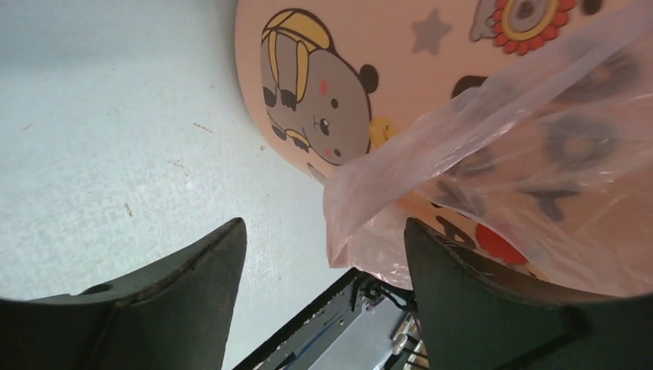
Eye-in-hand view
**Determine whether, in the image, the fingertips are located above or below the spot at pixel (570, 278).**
Above

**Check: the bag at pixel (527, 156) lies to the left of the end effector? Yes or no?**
No

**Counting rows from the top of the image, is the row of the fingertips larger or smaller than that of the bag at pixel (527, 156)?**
Larger

